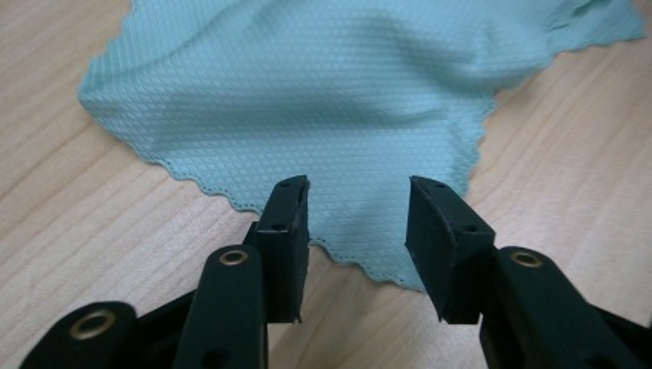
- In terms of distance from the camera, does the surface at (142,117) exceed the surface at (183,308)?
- yes
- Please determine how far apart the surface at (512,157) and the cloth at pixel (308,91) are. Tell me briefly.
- That's roughly 8.6 centimetres.
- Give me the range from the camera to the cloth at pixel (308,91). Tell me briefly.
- It's 12.9 centimetres away.
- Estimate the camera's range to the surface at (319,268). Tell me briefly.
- Estimated at 11.8 centimetres.
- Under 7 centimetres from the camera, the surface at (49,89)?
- no
